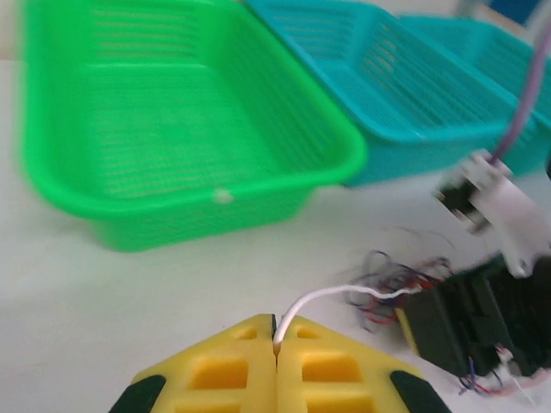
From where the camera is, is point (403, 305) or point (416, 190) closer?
point (403, 305)

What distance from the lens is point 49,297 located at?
26.3cm

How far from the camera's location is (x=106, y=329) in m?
0.257

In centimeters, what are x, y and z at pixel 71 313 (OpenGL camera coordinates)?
(-14.7, -7.8, -25.9)

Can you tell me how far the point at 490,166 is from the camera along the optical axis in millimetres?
234

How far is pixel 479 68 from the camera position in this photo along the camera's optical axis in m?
0.713

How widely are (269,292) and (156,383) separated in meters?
0.249

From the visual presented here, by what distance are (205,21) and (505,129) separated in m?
0.399

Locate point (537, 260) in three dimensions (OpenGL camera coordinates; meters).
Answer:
(0.153, -0.032, -0.210)

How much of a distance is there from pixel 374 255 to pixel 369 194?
0.088 metres

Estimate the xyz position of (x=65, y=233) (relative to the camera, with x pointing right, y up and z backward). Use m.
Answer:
(-0.177, -0.022, -0.300)

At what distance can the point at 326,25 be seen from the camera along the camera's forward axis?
0.582 metres

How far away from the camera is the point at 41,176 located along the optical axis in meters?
0.215

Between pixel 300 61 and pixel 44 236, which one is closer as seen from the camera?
pixel 44 236

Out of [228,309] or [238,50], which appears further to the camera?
[238,50]

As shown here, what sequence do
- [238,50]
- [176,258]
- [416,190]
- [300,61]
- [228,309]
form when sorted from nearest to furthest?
[228,309] → [176,258] → [300,61] → [416,190] → [238,50]

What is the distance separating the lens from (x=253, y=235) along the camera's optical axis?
345mm

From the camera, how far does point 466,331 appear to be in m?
0.226

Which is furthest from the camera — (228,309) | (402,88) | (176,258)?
(402,88)

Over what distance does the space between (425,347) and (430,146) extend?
21.5cm

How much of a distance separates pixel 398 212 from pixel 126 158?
30.3 cm

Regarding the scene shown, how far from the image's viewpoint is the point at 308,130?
1.209 feet

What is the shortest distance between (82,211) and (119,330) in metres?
0.099
